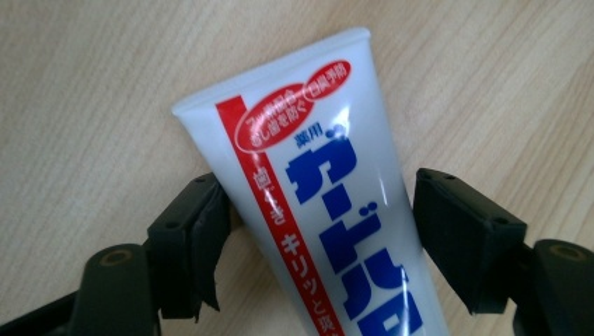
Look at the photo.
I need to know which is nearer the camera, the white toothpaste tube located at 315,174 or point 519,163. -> the white toothpaste tube located at 315,174
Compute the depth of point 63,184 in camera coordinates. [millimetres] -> ~96 mm
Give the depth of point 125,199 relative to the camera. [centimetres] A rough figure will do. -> ~10 cm
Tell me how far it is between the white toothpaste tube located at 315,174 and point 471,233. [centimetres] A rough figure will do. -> ~4 cm
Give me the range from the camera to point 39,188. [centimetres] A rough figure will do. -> ~9 cm
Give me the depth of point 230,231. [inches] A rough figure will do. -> ~4 in
